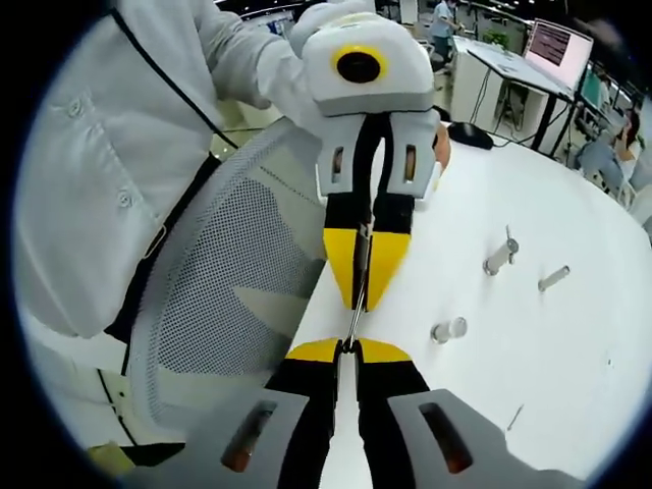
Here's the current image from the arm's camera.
The distance between the lens and the surface at (432,276) is 252 millimeters.
The image puts the surface at (400,345) at a depth of 220 millimeters.
In this image, the surface at (263,139) is behind the surface at (350,176) by roughly 95 millimeters.
From the viewpoint of this photo, the surface at (329,322) is 250 millimeters away.
